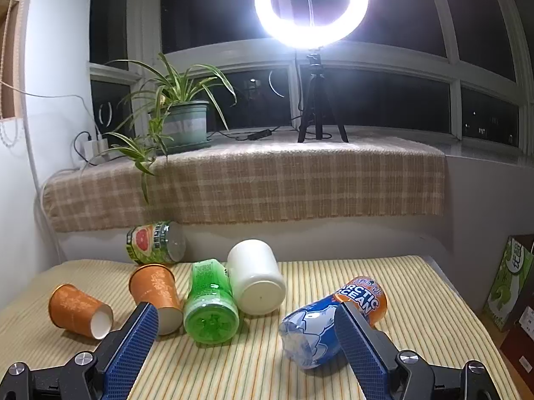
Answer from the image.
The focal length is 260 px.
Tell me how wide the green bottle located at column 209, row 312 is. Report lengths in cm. 5.8 centimetres
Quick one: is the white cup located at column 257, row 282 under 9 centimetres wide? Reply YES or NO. YES
